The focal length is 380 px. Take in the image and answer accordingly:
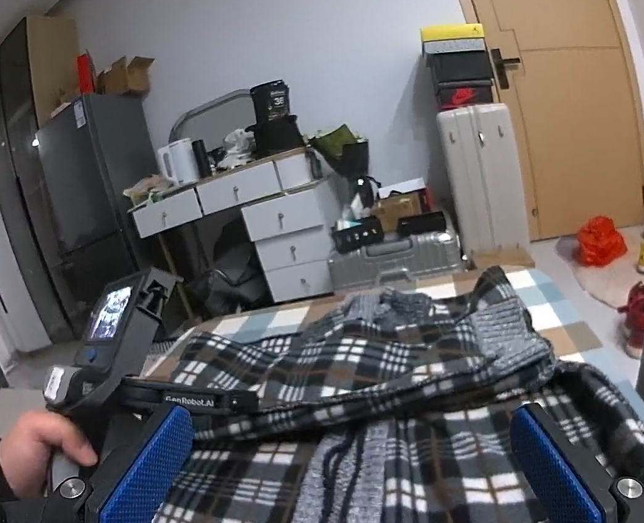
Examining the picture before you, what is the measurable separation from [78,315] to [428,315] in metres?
2.37

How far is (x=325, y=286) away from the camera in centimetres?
161.1

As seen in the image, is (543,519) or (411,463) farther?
(411,463)

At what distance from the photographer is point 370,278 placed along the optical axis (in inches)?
51.56

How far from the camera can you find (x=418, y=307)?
495 mm

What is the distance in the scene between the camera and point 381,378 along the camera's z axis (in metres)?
0.36

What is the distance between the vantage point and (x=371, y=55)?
1.61 metres

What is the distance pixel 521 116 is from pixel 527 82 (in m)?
0.17

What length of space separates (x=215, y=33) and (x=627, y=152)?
2198 millimetres

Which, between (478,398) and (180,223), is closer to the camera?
(478,398)

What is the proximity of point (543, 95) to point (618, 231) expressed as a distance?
0.79 metres

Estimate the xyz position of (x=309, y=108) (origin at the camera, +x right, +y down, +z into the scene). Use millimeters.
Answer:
(-72, -744, 1761)

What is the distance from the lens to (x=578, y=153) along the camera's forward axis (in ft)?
4.94

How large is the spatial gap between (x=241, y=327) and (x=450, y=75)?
1.21m

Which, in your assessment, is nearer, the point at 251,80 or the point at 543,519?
the point at 543,519

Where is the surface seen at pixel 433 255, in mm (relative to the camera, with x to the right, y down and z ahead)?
(365, -21, 1218)

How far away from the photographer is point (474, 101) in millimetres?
1300

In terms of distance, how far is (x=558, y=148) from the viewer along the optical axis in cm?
153.6

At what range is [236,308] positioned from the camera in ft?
5.90

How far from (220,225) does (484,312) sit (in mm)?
1858

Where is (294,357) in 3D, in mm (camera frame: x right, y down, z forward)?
(-33, 113, 443)

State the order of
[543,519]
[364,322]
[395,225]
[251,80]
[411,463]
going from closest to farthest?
[543,519]
[411,463]
[364,322]
[395,225]
[251,80]

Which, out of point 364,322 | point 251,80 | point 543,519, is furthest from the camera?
point 251,80
